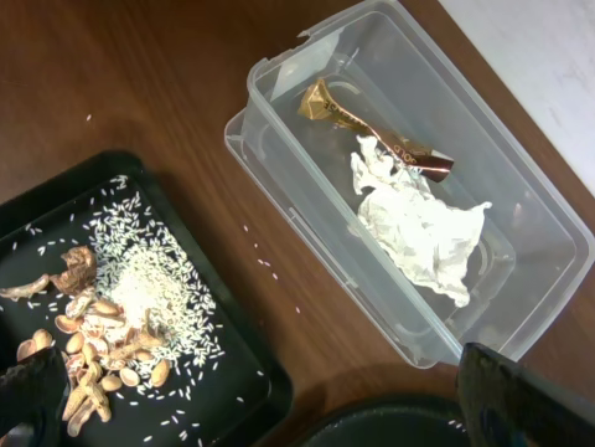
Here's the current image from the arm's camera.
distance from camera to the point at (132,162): 35.7 cm
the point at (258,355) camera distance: 36.2 cm
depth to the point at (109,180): 36.3 cm
